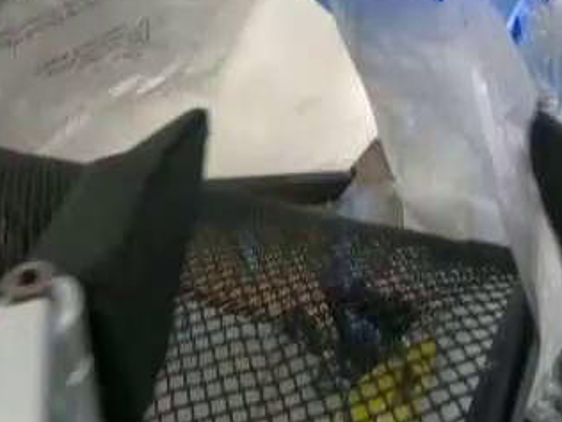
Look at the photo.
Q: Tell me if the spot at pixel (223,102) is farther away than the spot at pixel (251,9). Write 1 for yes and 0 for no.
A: 1
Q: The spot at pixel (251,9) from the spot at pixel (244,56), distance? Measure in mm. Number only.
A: 45
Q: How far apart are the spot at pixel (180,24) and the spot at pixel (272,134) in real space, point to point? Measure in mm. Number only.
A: 238
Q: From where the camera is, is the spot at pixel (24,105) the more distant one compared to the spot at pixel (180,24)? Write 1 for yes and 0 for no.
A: 0
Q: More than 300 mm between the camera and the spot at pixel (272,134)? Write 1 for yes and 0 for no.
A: 1
